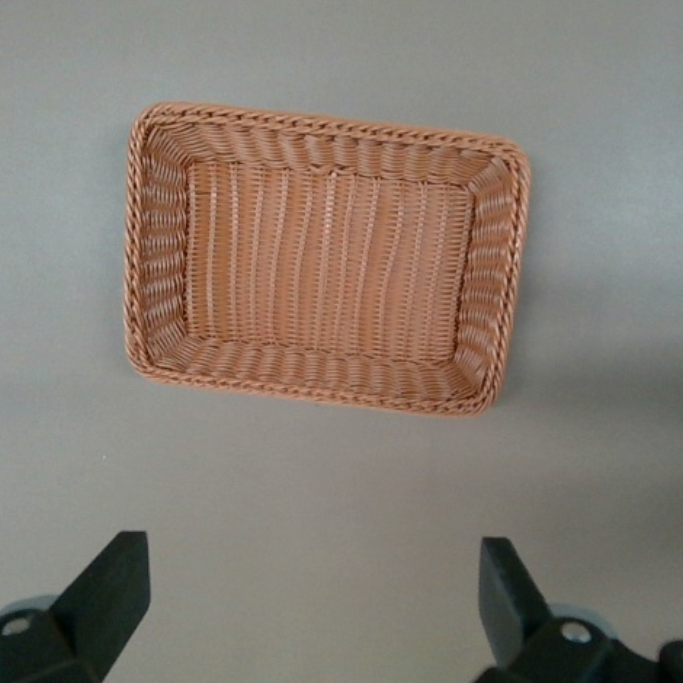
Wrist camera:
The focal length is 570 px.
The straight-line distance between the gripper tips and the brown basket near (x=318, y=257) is 41.5 cm.
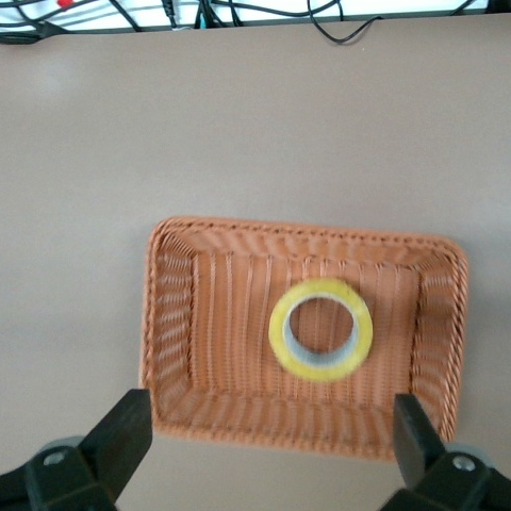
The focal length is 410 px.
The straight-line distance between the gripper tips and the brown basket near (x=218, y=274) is 35.4 cm.
